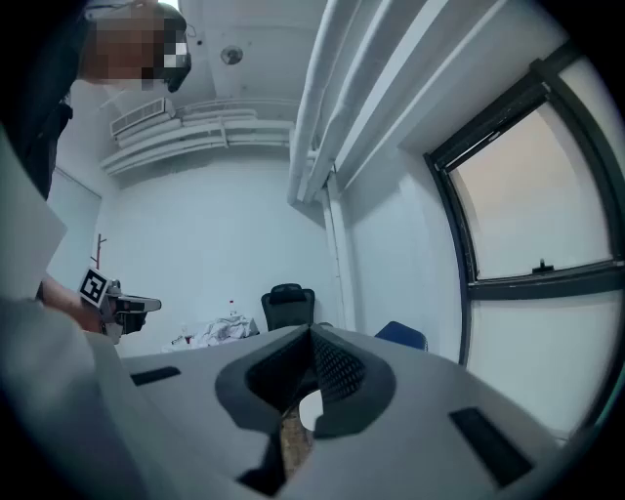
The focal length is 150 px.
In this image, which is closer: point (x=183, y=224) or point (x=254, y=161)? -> point (x=183, y=224)
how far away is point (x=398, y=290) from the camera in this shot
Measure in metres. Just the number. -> 0.84
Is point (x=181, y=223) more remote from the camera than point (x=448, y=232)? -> Yes.
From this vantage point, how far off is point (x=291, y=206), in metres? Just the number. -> 1.65
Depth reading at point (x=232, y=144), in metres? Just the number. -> 1.35
